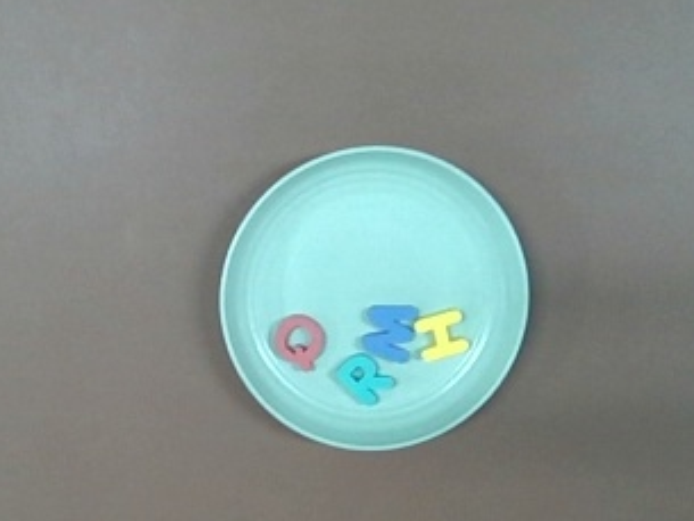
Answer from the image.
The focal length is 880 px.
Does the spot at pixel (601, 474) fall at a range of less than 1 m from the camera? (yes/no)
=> yes
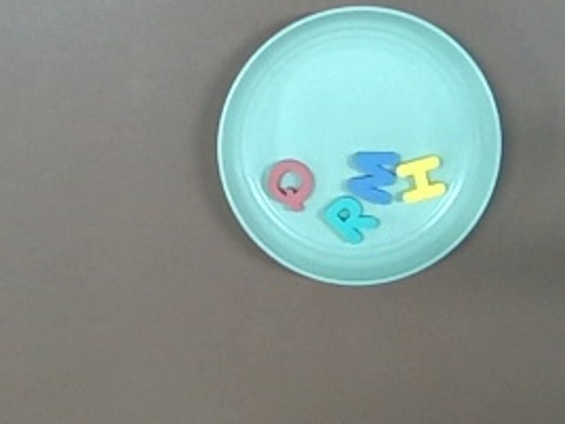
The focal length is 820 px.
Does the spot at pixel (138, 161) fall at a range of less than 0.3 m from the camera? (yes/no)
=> no
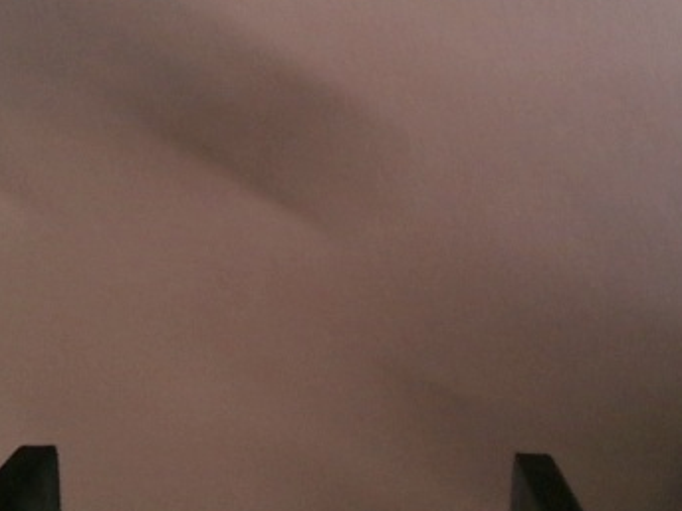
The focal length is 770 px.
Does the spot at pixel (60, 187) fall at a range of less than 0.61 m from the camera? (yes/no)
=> yes
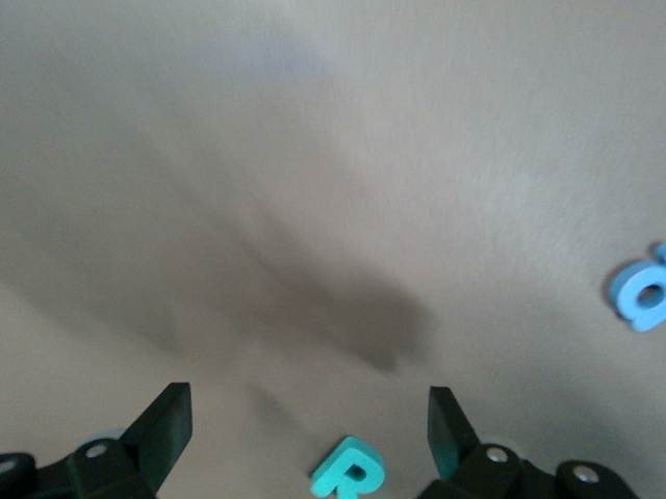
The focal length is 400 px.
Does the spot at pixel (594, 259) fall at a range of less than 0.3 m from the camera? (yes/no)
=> yes
